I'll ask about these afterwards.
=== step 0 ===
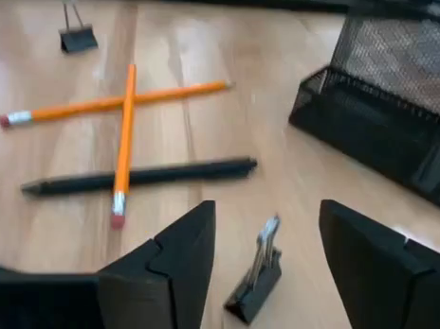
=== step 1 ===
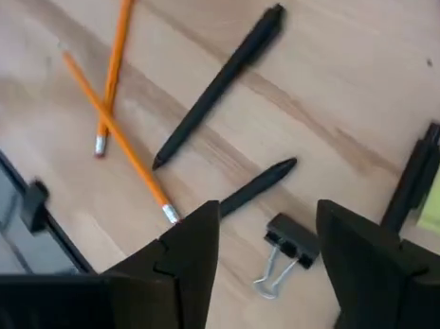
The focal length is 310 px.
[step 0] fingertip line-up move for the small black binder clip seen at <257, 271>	0.2 centimeters to the left, 3.9 centimeters down
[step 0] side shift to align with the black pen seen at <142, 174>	7.0 centimeters to the left
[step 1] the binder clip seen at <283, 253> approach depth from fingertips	6.4 centimeters
